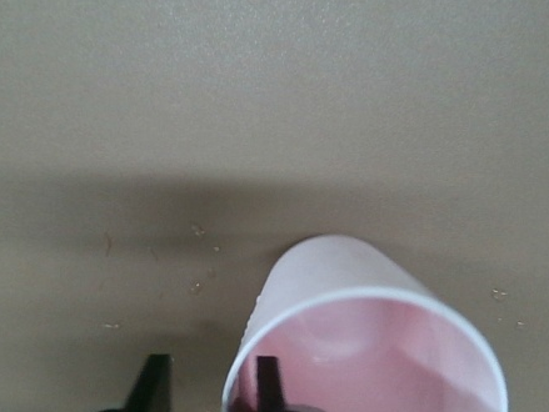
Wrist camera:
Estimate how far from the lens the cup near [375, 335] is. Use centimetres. About 20.2 cm
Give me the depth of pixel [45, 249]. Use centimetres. About 19.9 cm
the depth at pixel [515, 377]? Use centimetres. About 22.8 cm
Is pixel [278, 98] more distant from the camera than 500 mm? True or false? False
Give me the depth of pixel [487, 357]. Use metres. About 0.139 m
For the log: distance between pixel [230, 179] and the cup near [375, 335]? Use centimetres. About 8.7 cm
